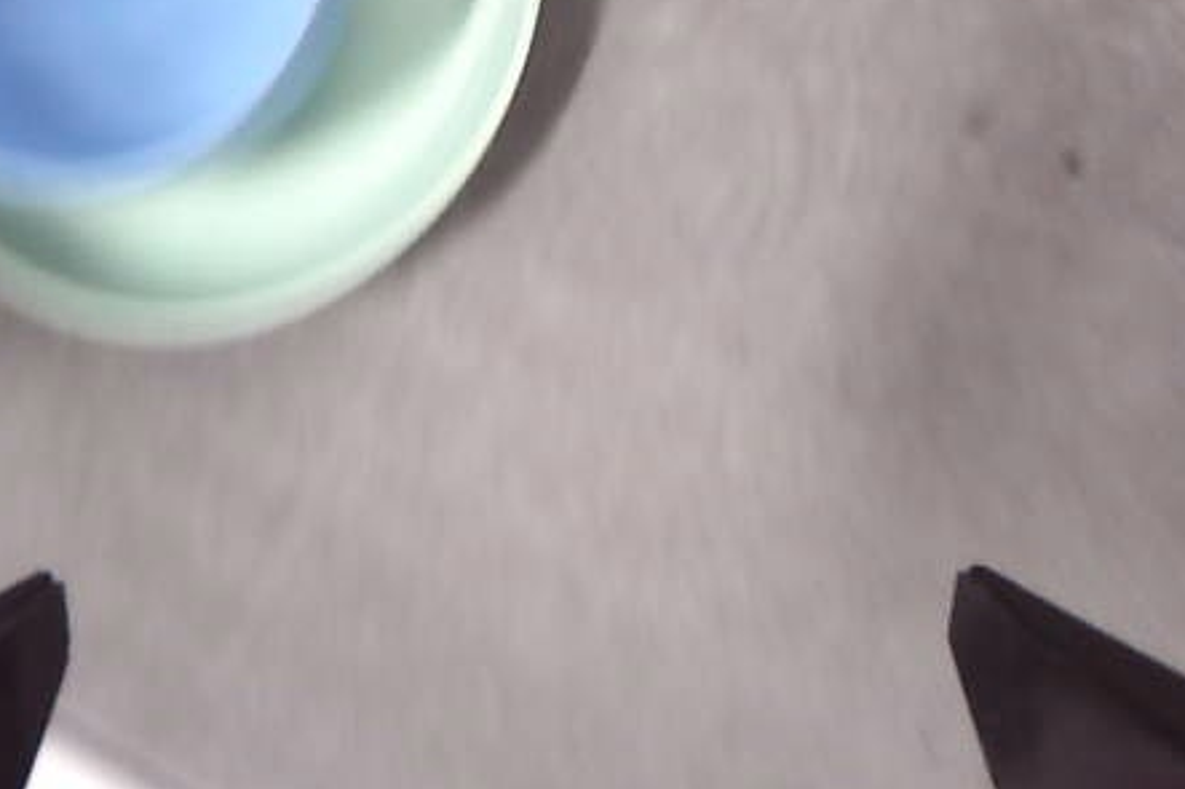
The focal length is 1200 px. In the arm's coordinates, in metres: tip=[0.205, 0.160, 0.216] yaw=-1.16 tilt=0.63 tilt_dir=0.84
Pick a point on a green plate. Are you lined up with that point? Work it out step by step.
Green plate: at (287, 217)
Going straight down, the gripper lands at: (727, 577)
Error right in the picture: about -0.118 m
Error up in the picture: about 0.097 m
Picture right, in the arm's axes = (cos(yaw), sin(yaw)) = (cos(-1.16), sin(-1.16)) = (0.399, -0.917)
Picture up, in the arm's axes = (-sin(yaw), cos(yaw)) = (0.917, 0.399)
Move = error right * picture right + error up * picture up = -0.118 * (0.399, -0.917) + 0.097 * (0.917, 0.399) = (0.042, 0.147) m
Goal = tip + move = (0.205, 0.160) + (0.042, 0.147) = (0.247, 0.307) m
Distance to move = sqrt(0.042^2 + 0.147^2) = 0.153 m
Lined up (within 0.02 m)? 0.153 >= 0.02, so no
